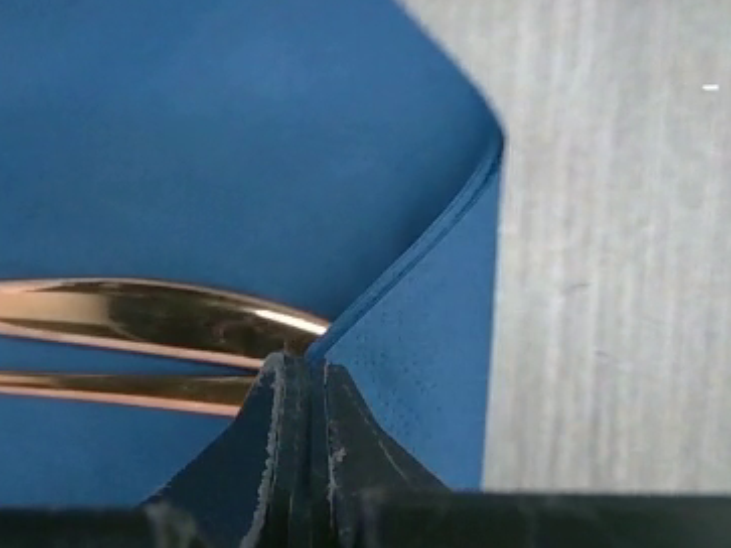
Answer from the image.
Prompt: Out of the surface at (200, 283) and the surface at (295, 492), which one is the farther away? Tell me briefly.
Response: The surface at (200, 283) is further away.

Prompt: distance from camera to the surface at (585, 250)? Tell me briefly.
Response: I'd estimate 7.4 inches.

Prompt: What depth does the camera see the surface at (117, 129) at? Tell me briefly.
Response: Its depth is about 7.2 inches.

Prompt: Camera distance of the surface at (699, 75)? Tell me briefly.
Response: Maybe 7.4 inches.

